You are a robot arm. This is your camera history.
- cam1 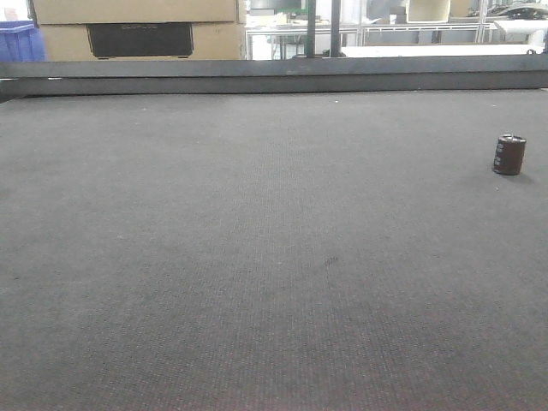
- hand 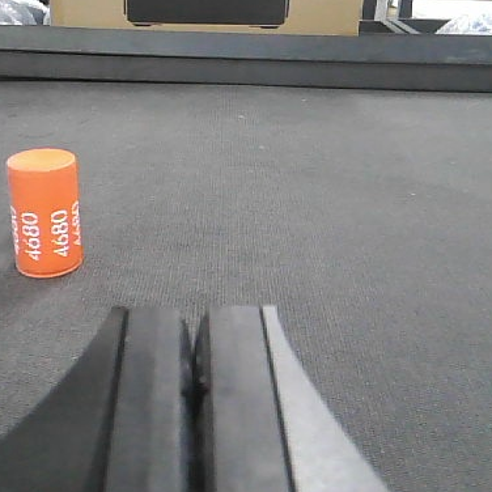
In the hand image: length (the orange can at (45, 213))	9 cm.
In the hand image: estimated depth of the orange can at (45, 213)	42 cm.
